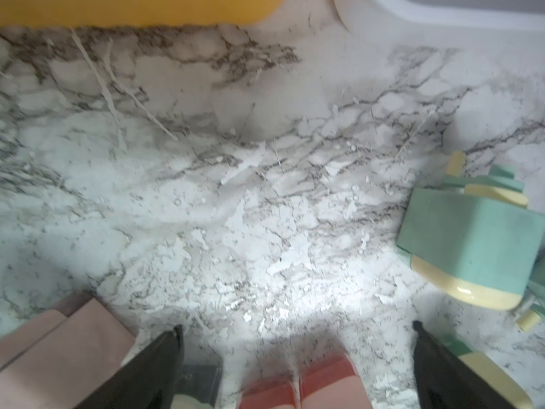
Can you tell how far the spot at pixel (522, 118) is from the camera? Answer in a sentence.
Along the camera's viewing axis, the spot at pixel (522, 118) is 19.4 centimeters out.
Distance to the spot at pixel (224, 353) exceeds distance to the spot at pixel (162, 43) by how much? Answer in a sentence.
The spot at pixel (224, 353) is farther from the camera than the spot at pixel (162, 43) by 4.1 centimeters.
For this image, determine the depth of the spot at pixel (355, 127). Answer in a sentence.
In camera coordinates, the spot at pixel (355, 127) has a depth of 19.4 centimeters.
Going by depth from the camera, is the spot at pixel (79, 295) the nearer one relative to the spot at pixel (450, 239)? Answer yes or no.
no
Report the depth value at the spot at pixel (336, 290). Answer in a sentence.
The estimated depth of the spot at pixel (336, 290) from the camera is 21.7 centimeters.
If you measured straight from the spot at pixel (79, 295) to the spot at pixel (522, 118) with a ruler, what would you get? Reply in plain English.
Straight-line distance, the spot at pixel (79, 295) to the spot at pixel (522, 118): 39.3 centimeters.
